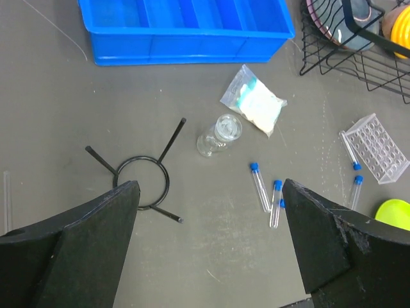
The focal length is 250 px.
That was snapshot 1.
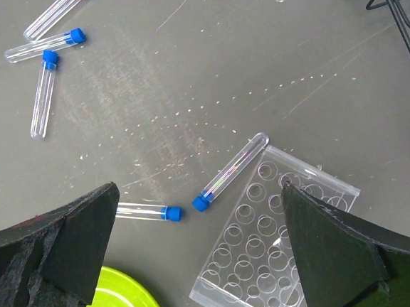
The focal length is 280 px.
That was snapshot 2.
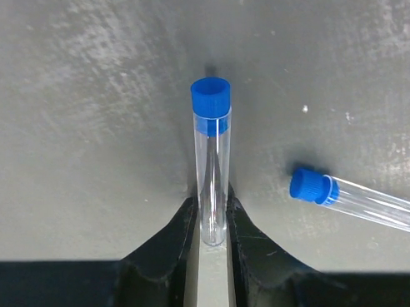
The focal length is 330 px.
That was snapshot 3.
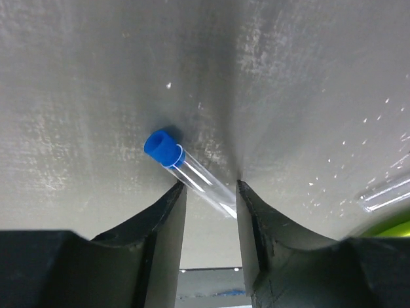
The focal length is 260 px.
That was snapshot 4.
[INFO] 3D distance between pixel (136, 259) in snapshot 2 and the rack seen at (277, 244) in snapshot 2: 12.7 cm
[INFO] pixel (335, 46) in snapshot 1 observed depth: 59.1 cm
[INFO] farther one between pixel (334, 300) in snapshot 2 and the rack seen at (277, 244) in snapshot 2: The rack seen at (277, 244) in snapshot 2
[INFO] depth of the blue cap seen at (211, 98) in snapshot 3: 10.0 cm
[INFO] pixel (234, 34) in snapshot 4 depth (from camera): 9.0 cm
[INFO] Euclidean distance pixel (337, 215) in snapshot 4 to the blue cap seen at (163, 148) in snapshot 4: 15.5 cm
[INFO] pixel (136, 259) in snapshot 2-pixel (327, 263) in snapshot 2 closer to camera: Pixel (327, 263) in snapshot 2
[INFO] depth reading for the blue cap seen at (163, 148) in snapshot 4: 11.5 cm
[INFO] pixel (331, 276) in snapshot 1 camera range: 8.9 cm
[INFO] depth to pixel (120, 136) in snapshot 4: 11.8 cm
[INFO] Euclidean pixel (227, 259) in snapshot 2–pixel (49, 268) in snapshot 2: 18.0 cm
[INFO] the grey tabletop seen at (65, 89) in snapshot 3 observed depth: 12.0 cm
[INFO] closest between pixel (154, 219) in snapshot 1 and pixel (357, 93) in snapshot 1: Pixel (154, 219) in snapshot 1
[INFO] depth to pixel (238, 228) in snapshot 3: 10.3 cm
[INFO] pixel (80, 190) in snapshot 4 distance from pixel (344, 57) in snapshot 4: 14.4 cm
